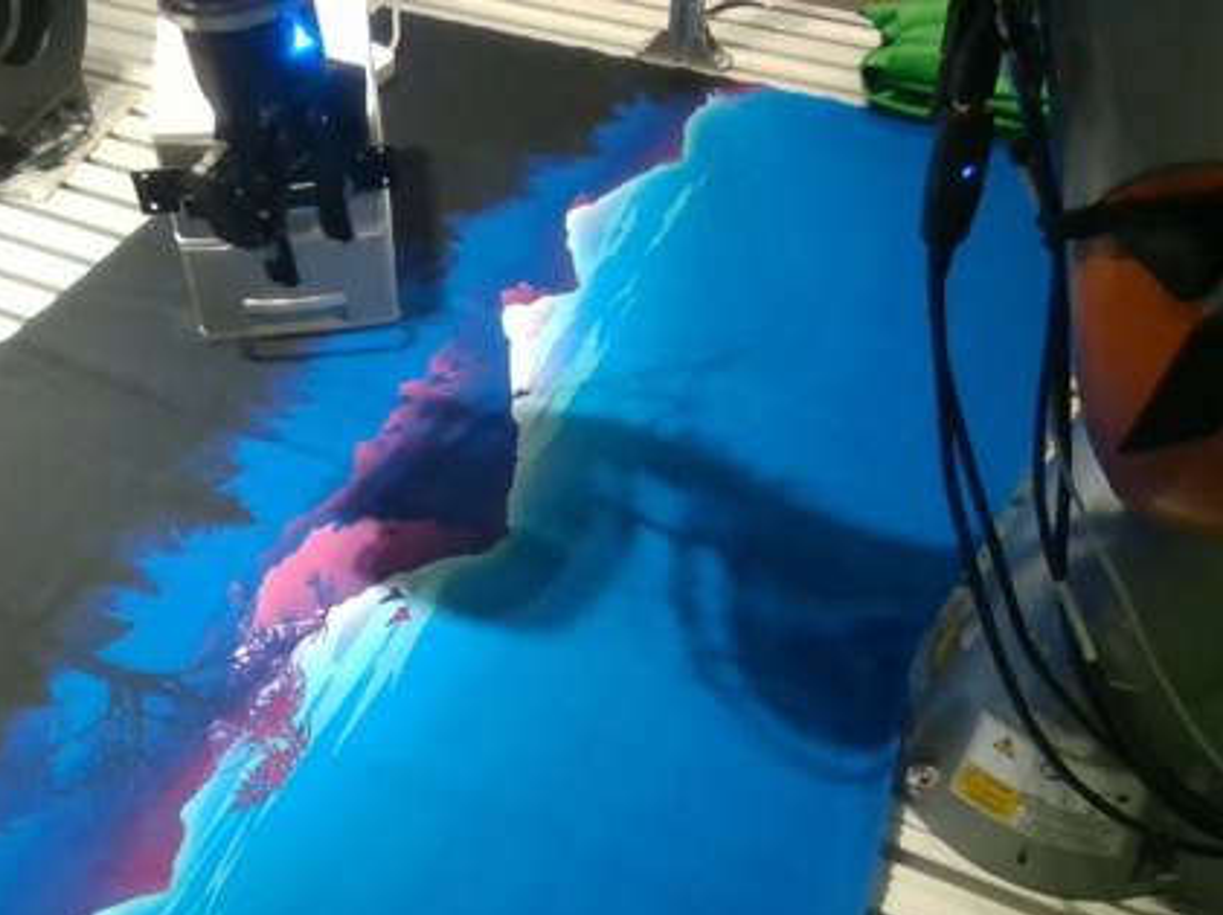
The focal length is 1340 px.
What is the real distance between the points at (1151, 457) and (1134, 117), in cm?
12.6
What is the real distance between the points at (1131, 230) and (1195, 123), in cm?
4.2
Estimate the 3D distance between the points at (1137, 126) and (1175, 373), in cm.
9.0
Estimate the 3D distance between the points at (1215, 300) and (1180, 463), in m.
0.063
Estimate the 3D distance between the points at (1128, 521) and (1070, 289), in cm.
9.7
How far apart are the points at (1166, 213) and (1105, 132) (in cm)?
3.8
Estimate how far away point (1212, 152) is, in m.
0.460
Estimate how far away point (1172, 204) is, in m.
0.473
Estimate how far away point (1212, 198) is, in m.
0.464
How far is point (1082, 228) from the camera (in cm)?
50.8
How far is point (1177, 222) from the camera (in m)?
0.473
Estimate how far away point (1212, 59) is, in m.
0.450
